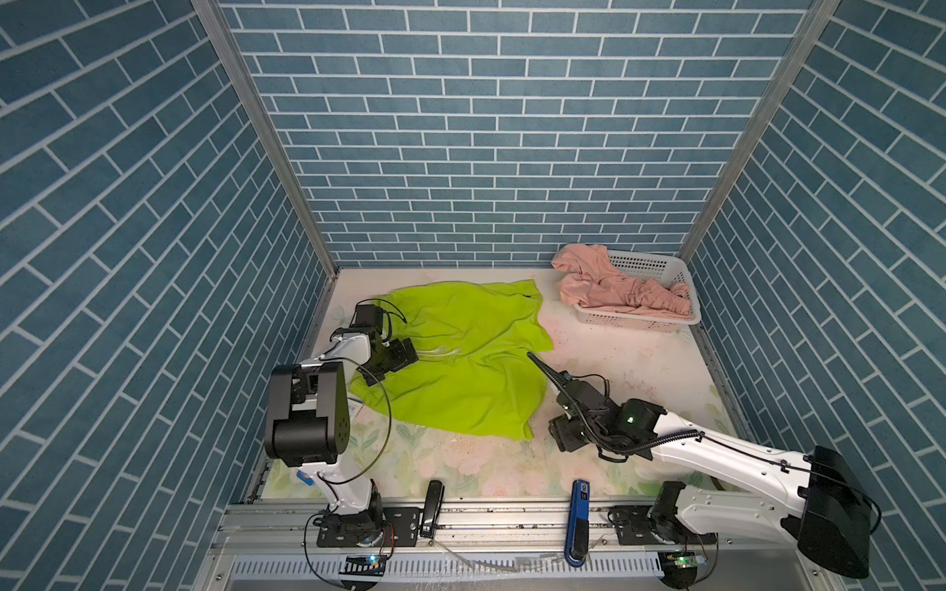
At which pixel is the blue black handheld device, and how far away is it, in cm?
(576, 548), 68.6 cm
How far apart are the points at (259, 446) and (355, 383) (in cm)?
27.4
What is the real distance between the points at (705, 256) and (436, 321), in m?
0.862
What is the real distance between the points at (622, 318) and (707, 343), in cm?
32.5
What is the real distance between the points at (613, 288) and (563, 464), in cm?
57.2
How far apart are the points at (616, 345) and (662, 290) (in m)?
0.222
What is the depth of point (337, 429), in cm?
49.4
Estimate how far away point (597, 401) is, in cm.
62.3
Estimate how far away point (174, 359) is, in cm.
64.1
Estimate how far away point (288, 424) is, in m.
0.482
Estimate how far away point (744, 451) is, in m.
0.479
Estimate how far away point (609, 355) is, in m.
1.031
